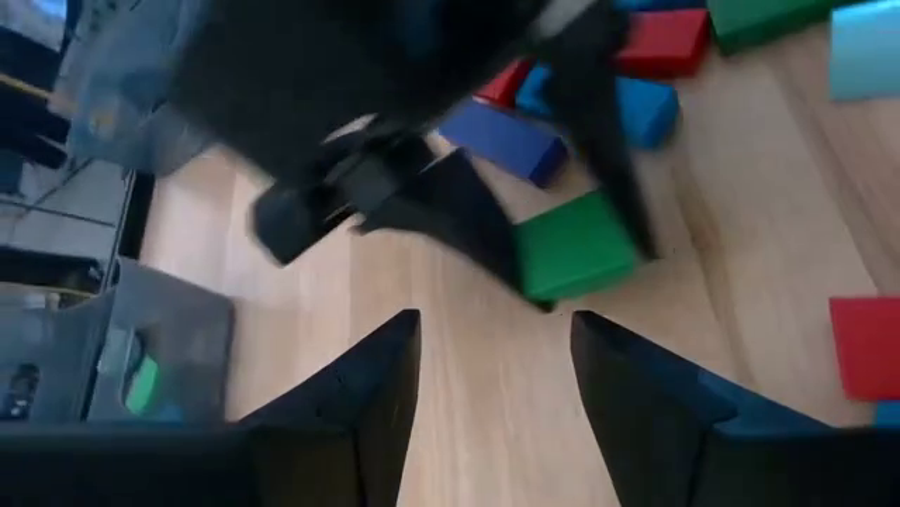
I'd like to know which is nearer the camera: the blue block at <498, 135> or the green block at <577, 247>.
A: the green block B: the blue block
A
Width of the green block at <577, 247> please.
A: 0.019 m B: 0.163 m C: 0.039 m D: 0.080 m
C
